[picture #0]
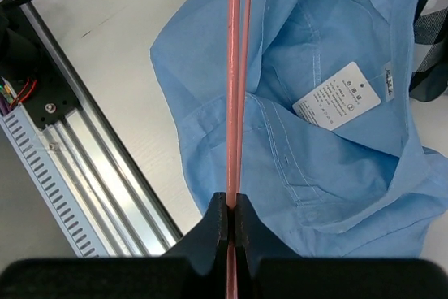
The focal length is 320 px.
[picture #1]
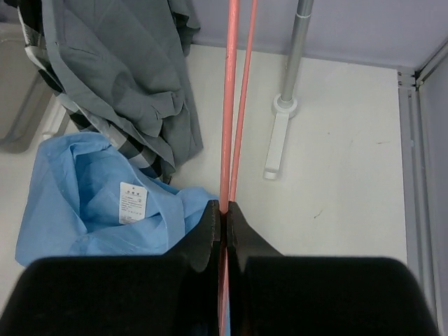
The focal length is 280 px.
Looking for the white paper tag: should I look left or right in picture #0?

Right

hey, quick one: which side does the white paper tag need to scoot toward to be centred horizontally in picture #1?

Right

